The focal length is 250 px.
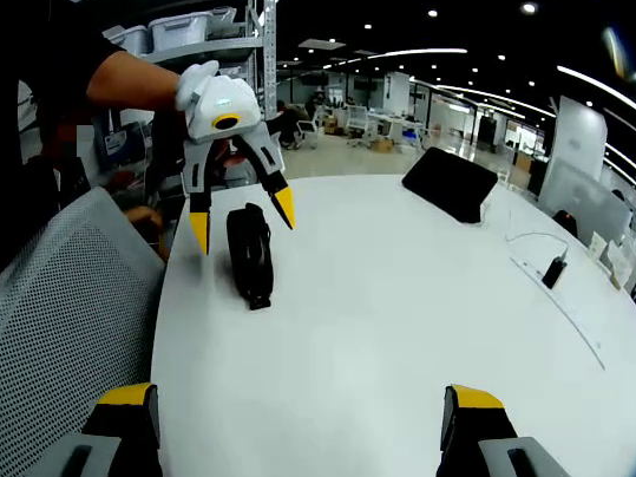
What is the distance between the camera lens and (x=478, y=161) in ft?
13.248

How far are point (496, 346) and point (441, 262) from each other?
156 mm

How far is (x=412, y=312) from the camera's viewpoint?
0.264 m

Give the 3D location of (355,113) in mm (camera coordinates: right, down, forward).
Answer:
(698, -2242, 4058)

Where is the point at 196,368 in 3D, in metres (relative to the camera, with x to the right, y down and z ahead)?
(-0.113, 0.120, 0.190)

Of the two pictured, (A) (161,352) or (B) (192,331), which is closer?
(A) (161,352)

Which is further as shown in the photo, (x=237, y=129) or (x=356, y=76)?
(x=356, y=76)

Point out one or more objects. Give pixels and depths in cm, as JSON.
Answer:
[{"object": "tape measure", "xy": [251, 253], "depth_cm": 26.3}]

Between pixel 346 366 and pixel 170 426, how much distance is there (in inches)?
6.65

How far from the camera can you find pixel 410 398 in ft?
0.577

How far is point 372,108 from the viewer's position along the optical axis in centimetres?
457.9

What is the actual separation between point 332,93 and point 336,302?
5.672 metres

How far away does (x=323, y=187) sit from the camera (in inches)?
22.40

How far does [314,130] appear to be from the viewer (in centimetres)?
370.3

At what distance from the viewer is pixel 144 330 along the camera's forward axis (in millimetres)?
240

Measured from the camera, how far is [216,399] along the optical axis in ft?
0.548

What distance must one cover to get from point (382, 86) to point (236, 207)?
5.709 meters
